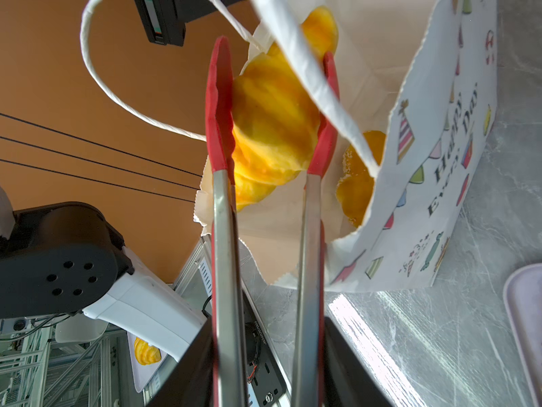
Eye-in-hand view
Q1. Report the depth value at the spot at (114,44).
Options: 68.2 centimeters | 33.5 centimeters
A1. 33.5 centimeters

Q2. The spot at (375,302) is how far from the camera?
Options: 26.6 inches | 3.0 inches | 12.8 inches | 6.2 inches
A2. 12.8 inches

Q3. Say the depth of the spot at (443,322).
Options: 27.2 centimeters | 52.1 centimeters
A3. 27.2 centimeters

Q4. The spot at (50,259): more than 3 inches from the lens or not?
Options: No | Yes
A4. Yes

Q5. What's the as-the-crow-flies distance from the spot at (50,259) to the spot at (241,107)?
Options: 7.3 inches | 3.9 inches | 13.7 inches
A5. 7.3 inches

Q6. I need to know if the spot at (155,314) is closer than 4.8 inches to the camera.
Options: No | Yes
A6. No

